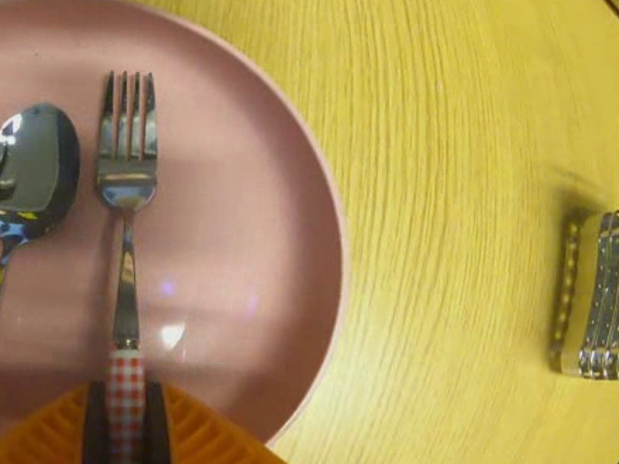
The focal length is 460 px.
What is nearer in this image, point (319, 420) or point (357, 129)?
point (319, 420)

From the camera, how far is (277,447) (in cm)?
17.3

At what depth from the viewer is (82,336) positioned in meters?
0.147

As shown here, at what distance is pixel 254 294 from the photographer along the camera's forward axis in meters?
0.168

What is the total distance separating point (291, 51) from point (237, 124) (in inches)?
2.39

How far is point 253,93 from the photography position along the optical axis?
0.548 feet

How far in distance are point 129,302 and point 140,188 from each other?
4.7 cm

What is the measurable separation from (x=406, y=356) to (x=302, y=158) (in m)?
0.107

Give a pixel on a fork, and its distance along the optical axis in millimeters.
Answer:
(127, 153), 155 millimeters

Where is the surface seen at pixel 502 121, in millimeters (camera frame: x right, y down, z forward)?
(115, -66, 241)

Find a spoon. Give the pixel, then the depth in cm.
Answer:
(26, 179), 13.8 cm

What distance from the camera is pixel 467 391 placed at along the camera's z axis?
8.27 inches

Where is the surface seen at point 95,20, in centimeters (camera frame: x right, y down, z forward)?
(-7.8, -9.8, 15.1)

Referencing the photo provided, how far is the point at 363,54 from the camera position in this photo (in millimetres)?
216

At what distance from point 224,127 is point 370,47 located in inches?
3.96

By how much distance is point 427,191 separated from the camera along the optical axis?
0.214 m

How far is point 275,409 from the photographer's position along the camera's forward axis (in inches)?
5.80

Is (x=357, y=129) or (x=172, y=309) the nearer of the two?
(x=172, y=309)

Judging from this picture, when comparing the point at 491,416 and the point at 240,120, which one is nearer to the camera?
the point at 240,120
